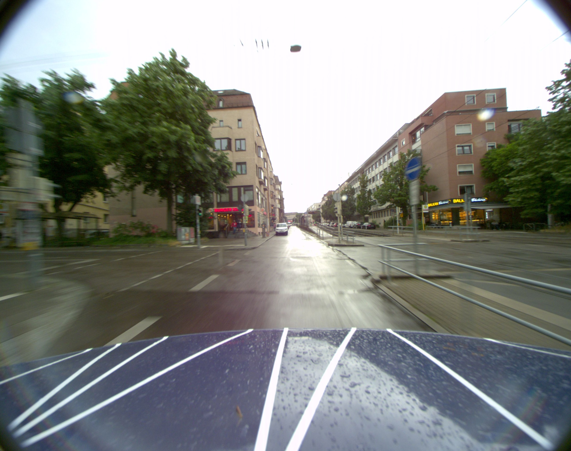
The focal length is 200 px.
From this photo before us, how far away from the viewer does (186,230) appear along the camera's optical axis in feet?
54.6

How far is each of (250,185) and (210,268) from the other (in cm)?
2042

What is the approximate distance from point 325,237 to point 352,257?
1265cm

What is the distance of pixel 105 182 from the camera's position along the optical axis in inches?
674

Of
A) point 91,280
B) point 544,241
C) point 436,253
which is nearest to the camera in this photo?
point 91,280

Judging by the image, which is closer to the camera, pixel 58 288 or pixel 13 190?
pixel 13 190

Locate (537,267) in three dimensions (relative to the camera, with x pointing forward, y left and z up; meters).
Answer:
(6.47, -8.09, -1.28)

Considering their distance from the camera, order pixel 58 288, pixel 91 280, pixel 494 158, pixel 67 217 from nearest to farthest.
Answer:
1. pixel 58 288
2. pixel 91 280
3. pixel 67 217
4. pixel 494 158

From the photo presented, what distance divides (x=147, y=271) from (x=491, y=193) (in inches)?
1533

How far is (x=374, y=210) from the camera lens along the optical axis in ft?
177

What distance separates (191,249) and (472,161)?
118ft

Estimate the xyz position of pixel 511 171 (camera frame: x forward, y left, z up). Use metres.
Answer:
(22.87, -25.63, 6.45)

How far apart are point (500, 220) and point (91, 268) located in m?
41.7

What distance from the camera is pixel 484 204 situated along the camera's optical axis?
2585 centimetres

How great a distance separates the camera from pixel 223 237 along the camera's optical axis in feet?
79.8

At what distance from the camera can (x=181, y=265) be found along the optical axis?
8573mm

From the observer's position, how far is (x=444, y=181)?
2827cm

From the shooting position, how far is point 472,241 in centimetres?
1287

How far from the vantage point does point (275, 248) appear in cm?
1432

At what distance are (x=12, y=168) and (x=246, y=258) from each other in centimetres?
768

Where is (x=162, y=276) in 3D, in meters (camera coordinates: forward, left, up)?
(6.85, 4.26, -1.67)

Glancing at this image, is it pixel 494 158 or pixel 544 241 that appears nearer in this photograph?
pixel 544 241
